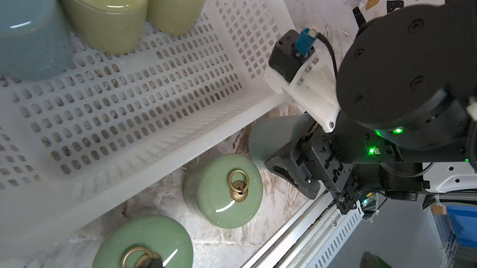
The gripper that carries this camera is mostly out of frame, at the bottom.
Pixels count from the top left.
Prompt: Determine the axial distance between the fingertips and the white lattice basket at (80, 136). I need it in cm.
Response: It's 14.7 centimeters.

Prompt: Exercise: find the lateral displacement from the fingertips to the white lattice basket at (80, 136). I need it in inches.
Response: 8.0 inches to the left, more or less.

